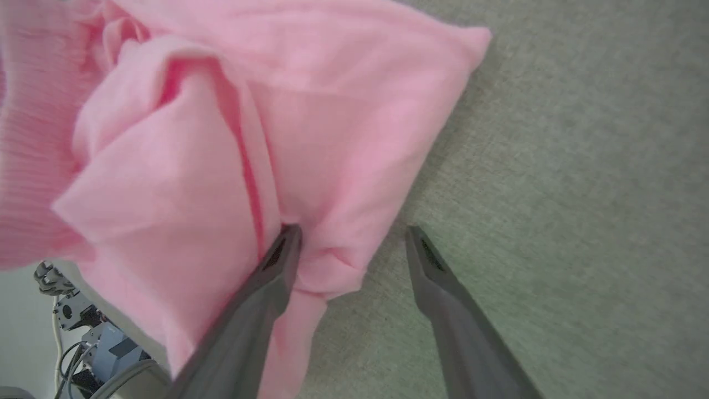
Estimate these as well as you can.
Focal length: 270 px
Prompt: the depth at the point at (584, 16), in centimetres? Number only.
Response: 8.9

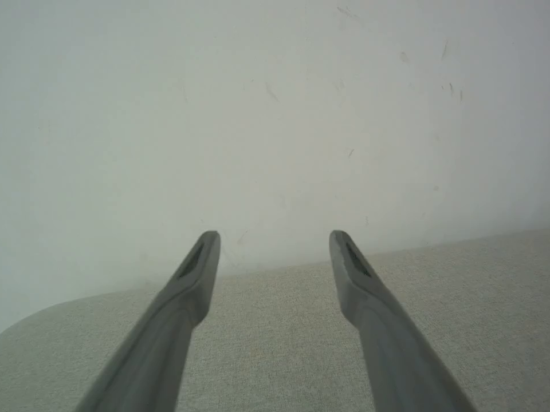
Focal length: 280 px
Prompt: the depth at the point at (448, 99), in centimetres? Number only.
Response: 42.9

